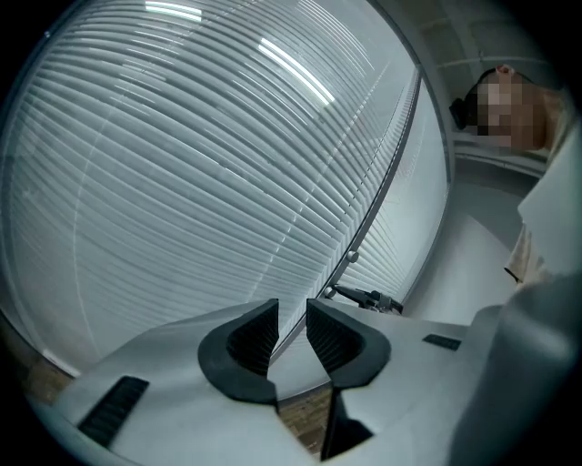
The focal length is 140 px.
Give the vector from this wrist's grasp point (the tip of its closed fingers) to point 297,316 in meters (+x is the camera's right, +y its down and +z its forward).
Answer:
(0.007, 0.175, 0.233)

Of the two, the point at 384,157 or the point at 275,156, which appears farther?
the point at 384,157

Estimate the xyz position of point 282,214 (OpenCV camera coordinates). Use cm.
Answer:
(-1.8, -3.5, 25.2)

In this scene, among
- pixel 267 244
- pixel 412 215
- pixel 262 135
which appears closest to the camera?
pixel 262 135

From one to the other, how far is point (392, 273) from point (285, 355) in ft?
2.026

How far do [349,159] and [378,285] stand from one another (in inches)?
22.17

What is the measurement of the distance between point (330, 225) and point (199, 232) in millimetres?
265

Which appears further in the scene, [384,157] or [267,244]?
[384,157]

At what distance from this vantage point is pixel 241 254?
239mm

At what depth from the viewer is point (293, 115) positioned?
0.200 meters

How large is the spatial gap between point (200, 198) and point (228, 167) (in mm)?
65

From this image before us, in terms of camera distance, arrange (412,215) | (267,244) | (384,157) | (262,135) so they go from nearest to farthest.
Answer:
(262,135) < (267,244) < (384,157) < (412,215)

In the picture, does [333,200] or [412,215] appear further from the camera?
[412,215]

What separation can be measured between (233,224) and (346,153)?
27.9 centimetres

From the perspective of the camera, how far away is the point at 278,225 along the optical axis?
0.837 feet

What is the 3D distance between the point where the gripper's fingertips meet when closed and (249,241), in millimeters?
159

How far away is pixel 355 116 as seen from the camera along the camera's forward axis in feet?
0.824

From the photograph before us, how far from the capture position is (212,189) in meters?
0.187

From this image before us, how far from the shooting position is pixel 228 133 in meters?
0.170

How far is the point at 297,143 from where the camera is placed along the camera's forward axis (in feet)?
0.728

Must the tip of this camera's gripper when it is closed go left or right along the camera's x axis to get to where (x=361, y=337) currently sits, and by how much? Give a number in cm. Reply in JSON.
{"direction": "right", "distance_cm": 2.3}

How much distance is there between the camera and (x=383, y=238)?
0.442m

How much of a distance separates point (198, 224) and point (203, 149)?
0.374ft

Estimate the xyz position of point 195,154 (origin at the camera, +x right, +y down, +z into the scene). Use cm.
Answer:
(-14.1, -11.5, 15.9)

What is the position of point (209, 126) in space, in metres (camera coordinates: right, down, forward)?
(-0.122, -0.157, 0.154)

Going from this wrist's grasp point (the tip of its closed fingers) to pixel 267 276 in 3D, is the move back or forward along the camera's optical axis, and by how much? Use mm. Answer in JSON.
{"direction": "forward", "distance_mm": 167}

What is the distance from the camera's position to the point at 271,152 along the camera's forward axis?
208 millimetres
